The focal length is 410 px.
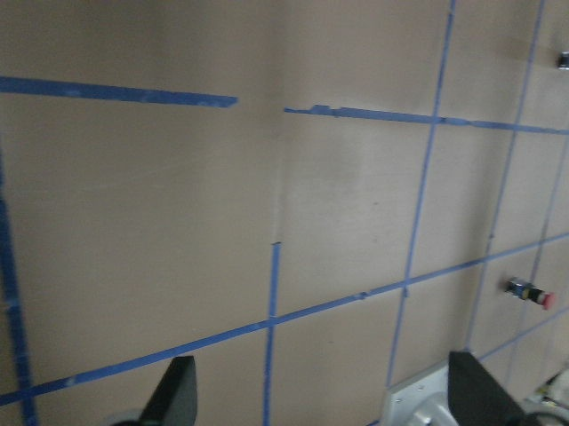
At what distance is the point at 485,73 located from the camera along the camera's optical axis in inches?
23.34

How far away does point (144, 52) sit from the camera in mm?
310

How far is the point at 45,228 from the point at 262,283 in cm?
21.9

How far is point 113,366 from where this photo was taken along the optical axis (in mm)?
369

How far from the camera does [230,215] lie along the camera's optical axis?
398mm

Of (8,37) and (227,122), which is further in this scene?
(227,122)

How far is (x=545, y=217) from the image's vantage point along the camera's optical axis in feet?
2.886

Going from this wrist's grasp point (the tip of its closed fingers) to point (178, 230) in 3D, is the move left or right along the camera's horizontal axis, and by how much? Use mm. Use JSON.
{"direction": "left", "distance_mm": 110}

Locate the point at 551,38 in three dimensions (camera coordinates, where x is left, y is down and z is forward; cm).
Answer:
(-43.9, -29.3, 67.9)

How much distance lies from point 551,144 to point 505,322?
39.4 centimetres

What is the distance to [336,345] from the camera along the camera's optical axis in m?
0.563

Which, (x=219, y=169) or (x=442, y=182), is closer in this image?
(x=219, y=169)

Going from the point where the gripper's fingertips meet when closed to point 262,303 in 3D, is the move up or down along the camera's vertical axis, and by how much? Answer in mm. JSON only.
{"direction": "down", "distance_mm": 41}

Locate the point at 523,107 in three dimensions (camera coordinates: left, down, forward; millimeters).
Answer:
(-393, -179, 685)

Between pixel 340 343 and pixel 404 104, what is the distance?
0.326 m

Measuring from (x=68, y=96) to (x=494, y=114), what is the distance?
0.594 meters

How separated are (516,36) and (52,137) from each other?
64.1cm

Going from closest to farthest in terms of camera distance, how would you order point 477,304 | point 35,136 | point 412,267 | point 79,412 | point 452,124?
1. point 35,136
2. point 79,412
3. point 452,124
4. point 412,267
5. point 477,304

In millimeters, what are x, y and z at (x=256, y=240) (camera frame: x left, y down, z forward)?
(32, 27, 426)

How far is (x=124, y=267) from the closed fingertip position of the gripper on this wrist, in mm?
242

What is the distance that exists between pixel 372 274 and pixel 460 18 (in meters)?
0.351

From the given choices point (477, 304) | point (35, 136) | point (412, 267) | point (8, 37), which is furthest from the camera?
point (477, 304)

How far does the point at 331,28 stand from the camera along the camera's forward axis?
0.407m

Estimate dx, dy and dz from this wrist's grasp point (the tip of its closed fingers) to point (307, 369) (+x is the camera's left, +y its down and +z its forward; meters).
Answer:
(-0.014, 0.145, 0.379)

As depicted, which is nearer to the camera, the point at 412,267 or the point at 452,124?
the point at 452,124

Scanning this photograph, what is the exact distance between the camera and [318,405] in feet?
1.891

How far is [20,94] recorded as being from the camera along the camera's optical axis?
0.888ft
